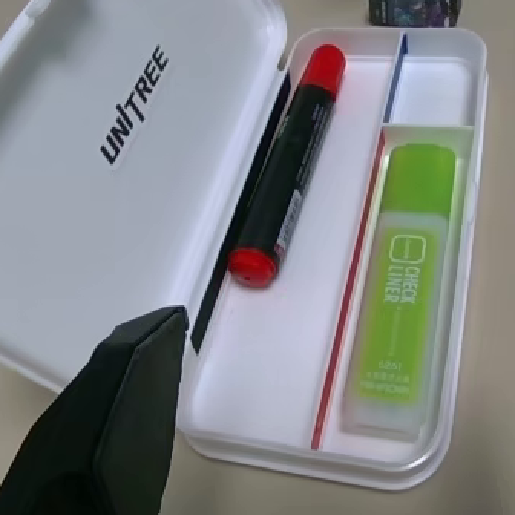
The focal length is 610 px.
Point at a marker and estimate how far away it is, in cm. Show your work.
Position in the image: (288, 167)
Edge pixels: (267, 157), (311, 175)
Size in pixels = √((311 - 267)² + (175 - 157)²) = 48 px
True size ≈ 1.8 cm
Distance = focal length · true size / size in pixels = 610 · 1.8 / 48 = 22.9 cm
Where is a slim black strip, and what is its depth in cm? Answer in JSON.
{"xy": [238, 213], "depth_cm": 22.7}
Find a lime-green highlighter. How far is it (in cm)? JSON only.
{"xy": [402, 291], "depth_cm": 19.8}
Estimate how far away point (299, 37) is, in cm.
30.0
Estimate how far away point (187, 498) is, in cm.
18.1
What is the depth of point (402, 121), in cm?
25.6
